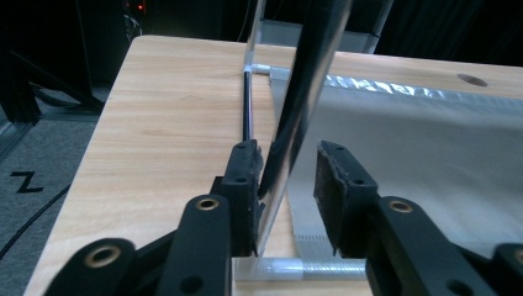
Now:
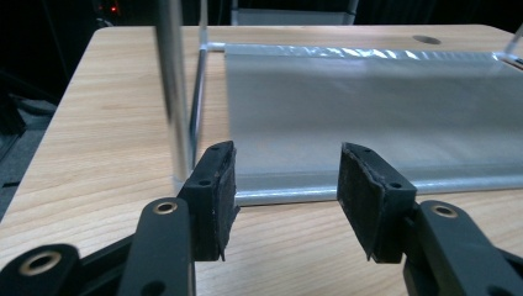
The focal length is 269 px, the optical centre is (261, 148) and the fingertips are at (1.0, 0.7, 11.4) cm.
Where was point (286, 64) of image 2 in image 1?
[334, 97]
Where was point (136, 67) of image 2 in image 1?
[177, 85]
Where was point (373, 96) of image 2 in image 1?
[430, 145]
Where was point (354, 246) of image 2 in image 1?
out of view
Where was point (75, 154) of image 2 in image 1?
[115, 191]
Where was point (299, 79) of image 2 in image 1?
[349, 116]
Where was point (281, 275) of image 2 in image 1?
out of view
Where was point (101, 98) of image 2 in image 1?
[142, 120]
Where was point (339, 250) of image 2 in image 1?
out of view
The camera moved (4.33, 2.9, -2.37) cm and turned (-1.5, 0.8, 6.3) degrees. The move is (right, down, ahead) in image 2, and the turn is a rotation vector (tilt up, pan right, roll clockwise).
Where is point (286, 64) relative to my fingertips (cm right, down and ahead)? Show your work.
Match in image 1: (334, 97)
Lens distortion: small
Corrected for the turn = (334, 97) rotated by (1.5, -0.8, -6.3) degrees = (324, 82)
Shift in x = 324 - 286 = 38 px
Pixels from centre = 324 - 261 = 63 px
Depth = (focal length * move right - pixels from centre * move ahead) / shift = (269 * 4.33 - 63 * (-2.37)) / 38 = (1164.77 - (-149.31)) / 38 = 1314.08 / 38 = 34.6 cm
Right of the camera = (x - centre x) * depth / focal length = (286 - 261) * 34.6 / 269 = 3.2 cm
Down from the camera = (y - centre y) * depth / focal length = (64 - 148) * 34.6 / 269 = -10.8 cm
Offset = (right, down, depth) - fingertips = (3.2, -10.8, 34.6) - (1.0, 0.7, 11.4) = (2.2, -11.5, 23.2) cm
Between the fingers? no
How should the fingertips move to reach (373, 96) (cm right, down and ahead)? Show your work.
Match in image 1: (430, 145)
Lens distortion: small
Corrected for the turn = (430, 145) rotated by (1.5, -0.8, -6.3) degrees = (423, 120)
Shift in x = 423 - 373 = 50 px
Pixels from centre = 423 - 261 = 162 px
Depth = (focal length * move right - pixels from centre * move ahead) / shift = (269 * 4.33 - 162 * (-2.37)) / 50 = (1164.77 - (-383.94)) / 50 = 1548.71 / 50 = 31.0 cm
Right of the camera = (x - centre x) * depth / focal length = (373 - 261) * 31.0 / 269 = 12.9 cm
Down from the camera = (y - centre y) * depth / focal length = (96 - 148) * 31.0 / 269 = -6.0 cm
Offset = (right, down, depth) - fingertips = (12.9, -6.0, 31.0) - (1.0, 0.7, 11.4) = (11.9, -6.7, 19.6) cm
Between the fingers? no
